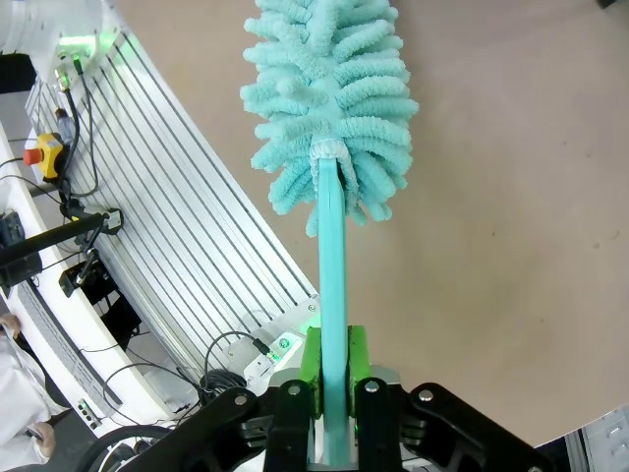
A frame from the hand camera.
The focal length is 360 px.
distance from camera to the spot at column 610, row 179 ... 0.226 m
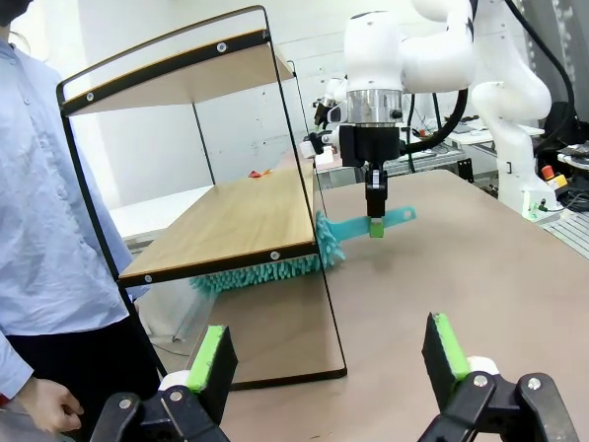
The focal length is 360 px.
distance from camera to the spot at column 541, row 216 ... 0.827 m
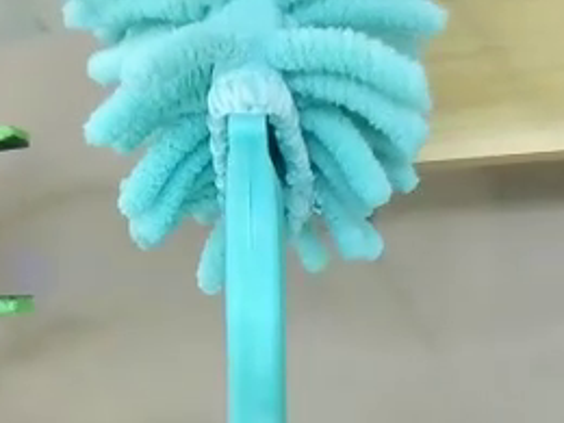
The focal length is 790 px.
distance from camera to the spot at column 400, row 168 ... 0.147 m
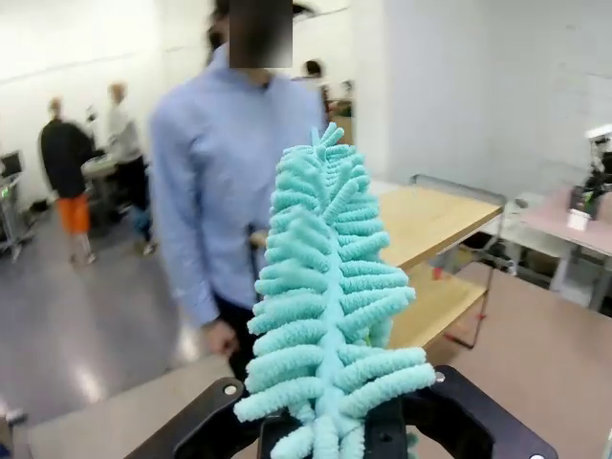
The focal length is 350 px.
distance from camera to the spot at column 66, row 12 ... 3.439 m
